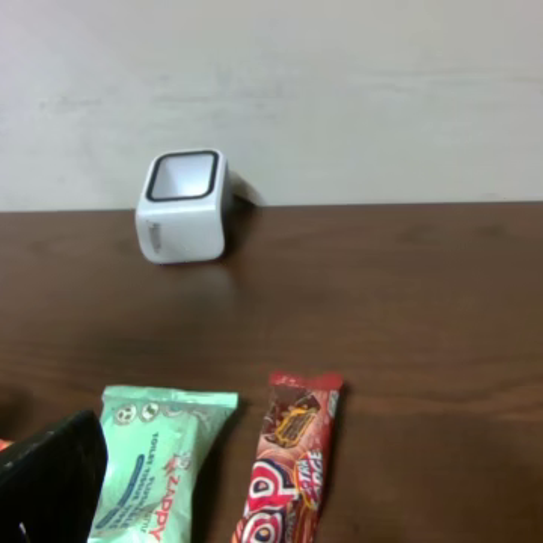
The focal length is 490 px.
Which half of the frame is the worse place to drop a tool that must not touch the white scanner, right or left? left
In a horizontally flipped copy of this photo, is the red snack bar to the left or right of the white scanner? left
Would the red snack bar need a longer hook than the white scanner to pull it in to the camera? no
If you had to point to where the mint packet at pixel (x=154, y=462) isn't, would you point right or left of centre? right
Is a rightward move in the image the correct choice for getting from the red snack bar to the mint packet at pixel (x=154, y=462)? no
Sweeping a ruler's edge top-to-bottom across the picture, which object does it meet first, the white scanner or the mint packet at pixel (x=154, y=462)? the white scanner
